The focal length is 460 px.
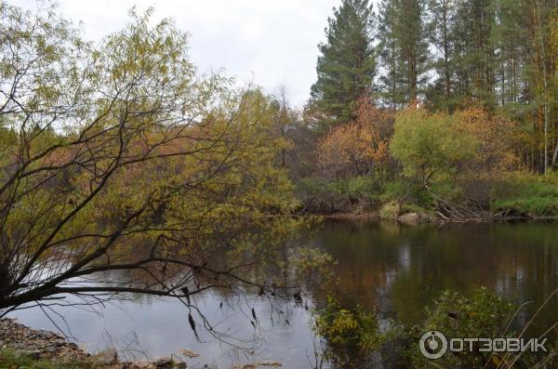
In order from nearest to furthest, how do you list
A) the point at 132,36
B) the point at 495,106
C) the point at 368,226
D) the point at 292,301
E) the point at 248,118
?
1. the point at 132,36
2. the point at 248,118
3. the point at 292,301
4. the point at 368,226
5. the point at 495,106

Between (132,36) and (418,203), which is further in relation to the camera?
(418,203)

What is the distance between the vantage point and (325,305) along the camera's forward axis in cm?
1130

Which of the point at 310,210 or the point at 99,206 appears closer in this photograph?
the point at 99,206

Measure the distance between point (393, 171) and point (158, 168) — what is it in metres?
28.8

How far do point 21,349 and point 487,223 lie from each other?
81.5 feet

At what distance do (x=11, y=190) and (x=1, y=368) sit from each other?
215 centimetres

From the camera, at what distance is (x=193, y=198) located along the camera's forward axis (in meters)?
6.86

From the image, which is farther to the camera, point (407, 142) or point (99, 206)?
point (407, 142)

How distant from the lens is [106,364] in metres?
7.89

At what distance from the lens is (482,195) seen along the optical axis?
28.4m

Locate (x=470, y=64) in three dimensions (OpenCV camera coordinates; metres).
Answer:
(15.15, -9.51, 36.31)

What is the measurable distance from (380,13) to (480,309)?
38897 mm

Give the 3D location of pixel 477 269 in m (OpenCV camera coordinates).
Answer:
(6.46, 2.75, 14.90)

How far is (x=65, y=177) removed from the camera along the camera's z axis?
598cm

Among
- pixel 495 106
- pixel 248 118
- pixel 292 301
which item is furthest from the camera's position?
pixel 495 106

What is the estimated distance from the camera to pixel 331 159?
33.1 m

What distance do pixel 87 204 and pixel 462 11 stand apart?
126 feet

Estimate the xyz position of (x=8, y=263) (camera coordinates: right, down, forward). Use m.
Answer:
(-3.25, 0.95, 5.51)

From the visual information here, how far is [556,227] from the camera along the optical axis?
23.4 meters

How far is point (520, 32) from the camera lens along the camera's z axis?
30250mm

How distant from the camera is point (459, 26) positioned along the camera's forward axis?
122 feet

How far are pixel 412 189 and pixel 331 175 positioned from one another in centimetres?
589
